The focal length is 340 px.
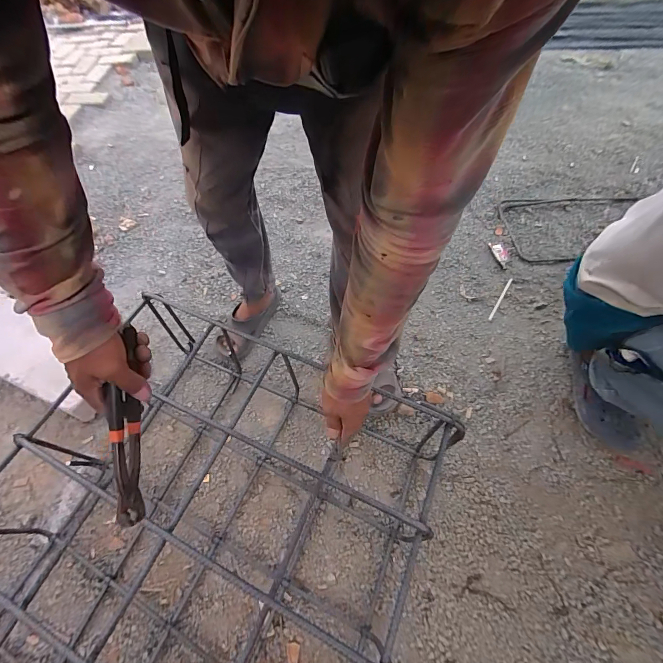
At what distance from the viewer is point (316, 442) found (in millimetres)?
802

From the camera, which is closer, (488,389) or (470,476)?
(470,476)

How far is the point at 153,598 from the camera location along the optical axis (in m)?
0.651

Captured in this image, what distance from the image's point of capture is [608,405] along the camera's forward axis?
747 millimetres

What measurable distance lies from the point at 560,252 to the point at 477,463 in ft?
2.283

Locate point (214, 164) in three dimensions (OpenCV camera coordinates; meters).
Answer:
(-0.201, -0.284, 0.573)

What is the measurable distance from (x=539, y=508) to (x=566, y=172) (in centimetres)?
110.6

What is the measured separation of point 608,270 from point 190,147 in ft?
2.444

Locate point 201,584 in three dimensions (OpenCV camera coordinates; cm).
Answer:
(-25.3, 49.0, 66.2)

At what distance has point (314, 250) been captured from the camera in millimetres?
1101

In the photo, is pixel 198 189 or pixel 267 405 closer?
pixel 198 189

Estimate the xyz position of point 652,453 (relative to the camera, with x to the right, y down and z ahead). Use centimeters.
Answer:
(67.2, 25.5, 73.2)

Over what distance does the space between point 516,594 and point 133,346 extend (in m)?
0.771

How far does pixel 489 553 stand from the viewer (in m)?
0.672

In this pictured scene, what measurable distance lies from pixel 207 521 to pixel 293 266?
0.719m

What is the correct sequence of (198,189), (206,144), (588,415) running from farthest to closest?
(588,415) > (198,189) > (206,144)

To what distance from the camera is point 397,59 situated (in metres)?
0.221

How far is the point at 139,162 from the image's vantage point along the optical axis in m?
1.332

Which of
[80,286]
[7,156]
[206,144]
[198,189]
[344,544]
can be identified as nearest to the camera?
[7,156]

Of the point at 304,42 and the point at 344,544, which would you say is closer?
the point at 304,42

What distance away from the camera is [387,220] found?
30.9cm

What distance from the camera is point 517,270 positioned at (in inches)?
39.50

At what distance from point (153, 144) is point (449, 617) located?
1.788 meters
